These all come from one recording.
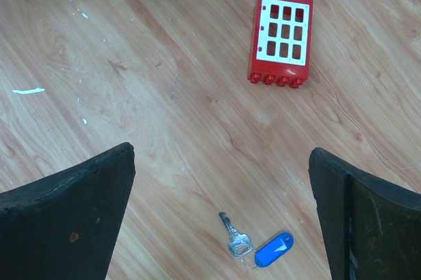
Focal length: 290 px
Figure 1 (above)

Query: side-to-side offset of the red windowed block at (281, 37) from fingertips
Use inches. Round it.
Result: Right: 2 in.
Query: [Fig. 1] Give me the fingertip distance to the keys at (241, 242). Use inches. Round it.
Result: 8 in.
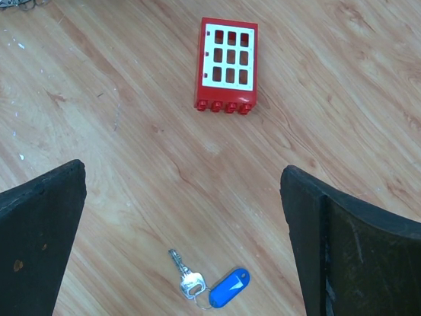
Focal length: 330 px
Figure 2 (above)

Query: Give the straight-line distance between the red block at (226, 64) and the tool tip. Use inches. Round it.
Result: 9 in.
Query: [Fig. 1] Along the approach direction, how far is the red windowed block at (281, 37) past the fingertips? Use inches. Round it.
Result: 8 in.
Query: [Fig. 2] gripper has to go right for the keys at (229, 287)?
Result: Yes.
